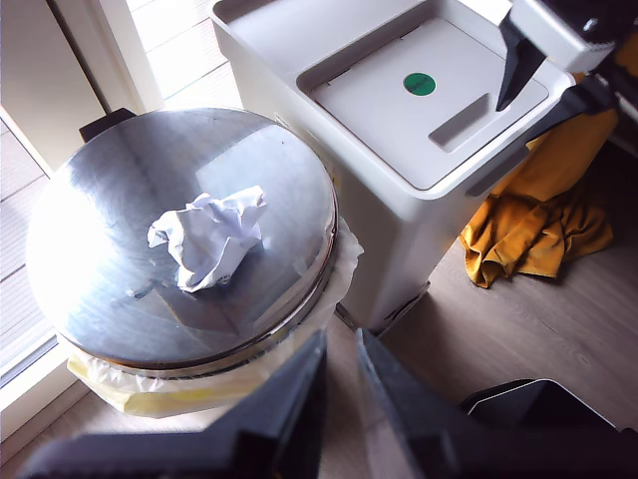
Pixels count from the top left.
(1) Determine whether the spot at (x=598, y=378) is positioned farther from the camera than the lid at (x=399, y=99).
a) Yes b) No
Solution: a) Yes
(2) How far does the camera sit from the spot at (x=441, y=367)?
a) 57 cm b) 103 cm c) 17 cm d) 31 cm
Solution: b) 103 cm
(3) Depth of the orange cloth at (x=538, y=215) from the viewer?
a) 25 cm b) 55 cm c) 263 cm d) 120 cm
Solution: d) 120 cm
